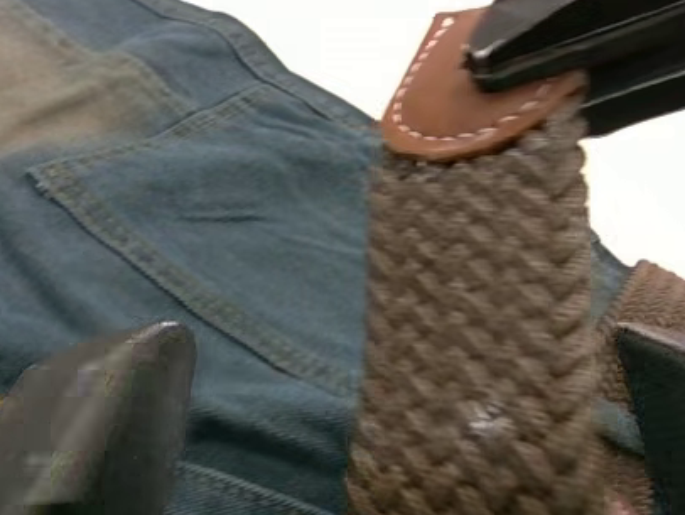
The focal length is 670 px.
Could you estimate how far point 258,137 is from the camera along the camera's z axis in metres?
0.371

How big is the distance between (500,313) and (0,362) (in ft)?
0.583

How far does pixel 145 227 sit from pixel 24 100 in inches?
4.58

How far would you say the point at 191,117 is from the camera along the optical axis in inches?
14.55

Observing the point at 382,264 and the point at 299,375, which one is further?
the point at 299,375

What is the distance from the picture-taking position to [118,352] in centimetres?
8.1

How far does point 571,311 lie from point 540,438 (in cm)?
1.7

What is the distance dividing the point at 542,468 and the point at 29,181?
0.899ft

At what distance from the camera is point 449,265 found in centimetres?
9.8

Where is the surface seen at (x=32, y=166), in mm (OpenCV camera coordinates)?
(-137, -40, 305)

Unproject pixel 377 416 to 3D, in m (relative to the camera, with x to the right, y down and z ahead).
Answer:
(0.005, 0.023, 0.094)

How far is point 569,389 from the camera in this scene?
0.082 m

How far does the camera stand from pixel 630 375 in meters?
0.101

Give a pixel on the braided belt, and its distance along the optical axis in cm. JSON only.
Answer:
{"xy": [485, 419], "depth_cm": 8.4}

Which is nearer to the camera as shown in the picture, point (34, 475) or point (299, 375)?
point (34, 475)

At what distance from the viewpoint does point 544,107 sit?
9.8 centimetres

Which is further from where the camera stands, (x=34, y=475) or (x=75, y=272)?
(x=75, y=272)

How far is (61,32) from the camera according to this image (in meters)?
0.407
